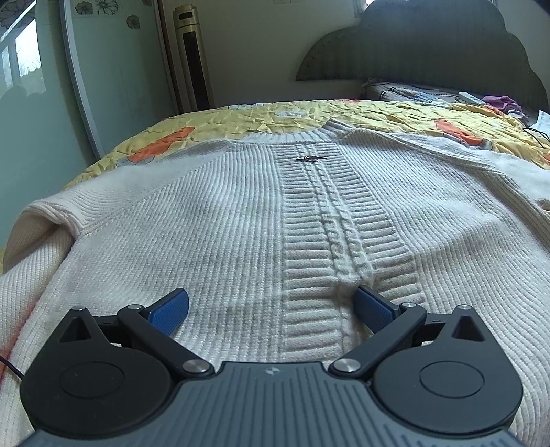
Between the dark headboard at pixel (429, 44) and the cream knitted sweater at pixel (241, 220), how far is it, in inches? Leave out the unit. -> 66.3
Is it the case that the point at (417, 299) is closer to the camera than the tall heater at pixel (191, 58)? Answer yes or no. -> yes
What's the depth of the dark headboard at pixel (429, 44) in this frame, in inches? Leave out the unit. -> 40.8
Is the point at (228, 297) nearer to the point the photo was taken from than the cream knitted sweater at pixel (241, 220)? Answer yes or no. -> yes
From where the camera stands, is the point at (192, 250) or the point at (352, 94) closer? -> point at (192, 250)
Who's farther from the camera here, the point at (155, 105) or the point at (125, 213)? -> point at (155, 105)
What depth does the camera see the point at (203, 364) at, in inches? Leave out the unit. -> 2.4
